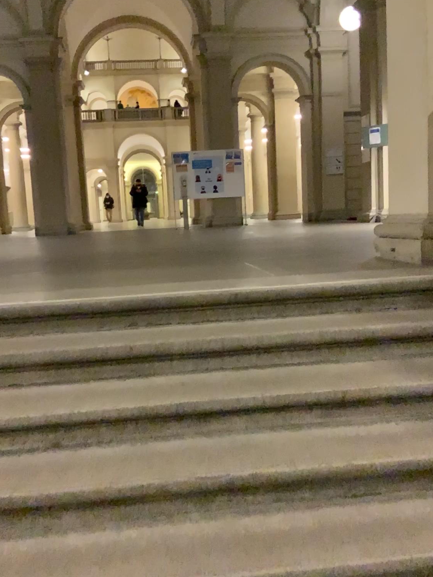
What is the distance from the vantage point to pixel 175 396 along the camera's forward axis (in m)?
2.28

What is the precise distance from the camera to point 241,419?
2244mm

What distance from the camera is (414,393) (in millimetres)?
2350

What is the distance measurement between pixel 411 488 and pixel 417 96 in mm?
2483

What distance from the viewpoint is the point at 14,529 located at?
1882mm

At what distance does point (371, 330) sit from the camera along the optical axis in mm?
2586

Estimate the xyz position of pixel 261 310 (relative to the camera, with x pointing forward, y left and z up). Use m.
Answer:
(2.82, -0.21, -0.10)

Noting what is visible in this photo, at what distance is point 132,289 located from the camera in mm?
2965

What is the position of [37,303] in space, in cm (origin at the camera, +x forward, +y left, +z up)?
(279, 82, -7)

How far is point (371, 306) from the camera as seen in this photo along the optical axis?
9.18 ft

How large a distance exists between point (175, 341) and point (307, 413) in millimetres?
649

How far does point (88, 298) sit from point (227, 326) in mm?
669

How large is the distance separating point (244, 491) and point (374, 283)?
1.28 metres

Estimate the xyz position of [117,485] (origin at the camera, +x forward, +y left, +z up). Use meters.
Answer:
(1.94, 0.31, -0.62)

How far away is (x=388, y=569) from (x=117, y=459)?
2.90 feet

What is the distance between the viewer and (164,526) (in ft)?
6.11

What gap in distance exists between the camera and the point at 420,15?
3538 millimetres
